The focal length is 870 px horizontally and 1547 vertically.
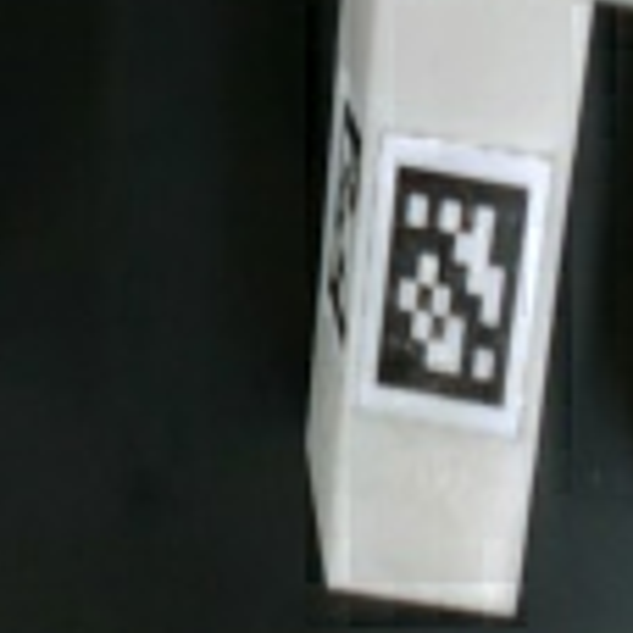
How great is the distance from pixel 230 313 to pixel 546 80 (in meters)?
0.063

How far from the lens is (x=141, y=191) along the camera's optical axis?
160mm

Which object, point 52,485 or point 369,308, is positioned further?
point 52,485

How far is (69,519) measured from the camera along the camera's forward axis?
0.562 feet

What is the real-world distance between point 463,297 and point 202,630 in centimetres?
7.2

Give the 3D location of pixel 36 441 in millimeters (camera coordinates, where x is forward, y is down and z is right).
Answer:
(168, 14, -55)

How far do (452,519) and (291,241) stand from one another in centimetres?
4.2

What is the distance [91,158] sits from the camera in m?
0.158

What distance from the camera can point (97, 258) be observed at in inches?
6.38

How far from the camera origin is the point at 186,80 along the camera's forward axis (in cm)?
15.7

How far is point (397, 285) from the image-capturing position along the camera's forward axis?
0.440ft

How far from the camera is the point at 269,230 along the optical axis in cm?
16.3

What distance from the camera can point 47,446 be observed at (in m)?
0.168

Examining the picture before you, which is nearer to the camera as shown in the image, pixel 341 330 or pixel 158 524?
pixel 341 330

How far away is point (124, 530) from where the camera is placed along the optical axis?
0.172 meters

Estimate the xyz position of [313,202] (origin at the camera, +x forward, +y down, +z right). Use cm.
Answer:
(16.2, -1.2, -0.1)

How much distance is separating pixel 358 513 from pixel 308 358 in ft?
0.103

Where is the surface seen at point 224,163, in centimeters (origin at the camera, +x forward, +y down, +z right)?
(16.0, -1.6, -1.7)

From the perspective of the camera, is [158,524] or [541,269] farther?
[158,524]

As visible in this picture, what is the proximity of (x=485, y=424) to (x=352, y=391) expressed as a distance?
2.1 cm
